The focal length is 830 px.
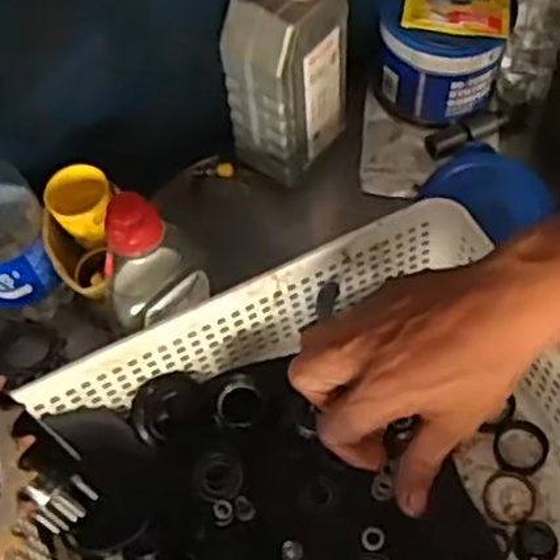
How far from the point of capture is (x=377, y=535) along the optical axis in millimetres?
498

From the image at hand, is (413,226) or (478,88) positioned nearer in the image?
(413,226)

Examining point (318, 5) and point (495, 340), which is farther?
point (318, 5)

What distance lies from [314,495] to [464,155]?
0.960 ft

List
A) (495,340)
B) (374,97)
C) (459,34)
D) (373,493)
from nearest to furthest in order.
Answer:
(495,340), (373,493), (459,34), (374,97)

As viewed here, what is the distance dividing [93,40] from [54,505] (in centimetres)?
32.7

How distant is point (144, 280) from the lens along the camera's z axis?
1.723 ft

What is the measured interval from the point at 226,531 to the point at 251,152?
0.282 metres

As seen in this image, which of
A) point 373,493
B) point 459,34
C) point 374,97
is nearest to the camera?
point 373,493

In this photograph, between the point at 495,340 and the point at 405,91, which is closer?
the point at 495,340

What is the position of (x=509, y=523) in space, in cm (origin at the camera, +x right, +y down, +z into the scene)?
(14.0, 14.8, 49.4)

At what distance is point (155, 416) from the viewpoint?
54.1 centimetres

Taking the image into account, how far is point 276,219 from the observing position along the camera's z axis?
678mm

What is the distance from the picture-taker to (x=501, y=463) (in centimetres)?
51.3

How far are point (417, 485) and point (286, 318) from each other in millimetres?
151

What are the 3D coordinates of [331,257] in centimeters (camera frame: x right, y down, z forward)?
(3.4, -1.4, 53.0)

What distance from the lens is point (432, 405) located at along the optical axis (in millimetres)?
422

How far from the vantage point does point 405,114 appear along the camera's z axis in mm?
668

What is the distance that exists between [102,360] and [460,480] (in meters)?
0.232

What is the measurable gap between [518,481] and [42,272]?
33.1 centimetres

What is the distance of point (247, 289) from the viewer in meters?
0.517

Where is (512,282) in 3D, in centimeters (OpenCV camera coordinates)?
(11.8, 0.1, 41.2)

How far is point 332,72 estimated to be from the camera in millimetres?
596
